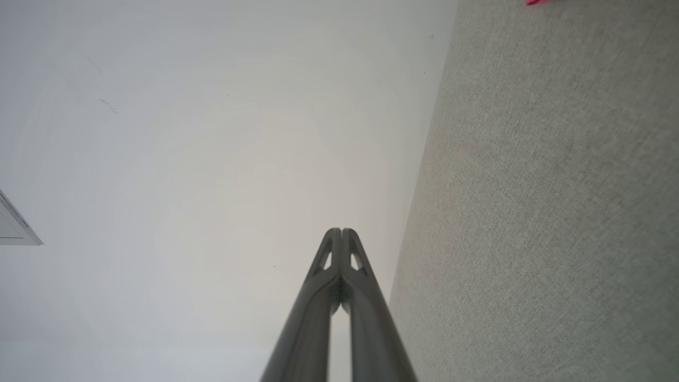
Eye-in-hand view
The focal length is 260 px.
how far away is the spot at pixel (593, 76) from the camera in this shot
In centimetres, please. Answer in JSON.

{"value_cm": 12.0}

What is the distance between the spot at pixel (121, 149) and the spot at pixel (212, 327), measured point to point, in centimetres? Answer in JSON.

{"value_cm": 59.7}

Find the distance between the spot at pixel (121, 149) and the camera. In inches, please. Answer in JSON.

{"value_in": 21.9}

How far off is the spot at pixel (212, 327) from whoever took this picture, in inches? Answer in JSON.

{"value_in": 32.2}

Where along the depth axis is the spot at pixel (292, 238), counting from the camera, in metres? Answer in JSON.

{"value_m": 0.659}

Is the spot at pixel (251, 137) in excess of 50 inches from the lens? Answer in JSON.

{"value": false}

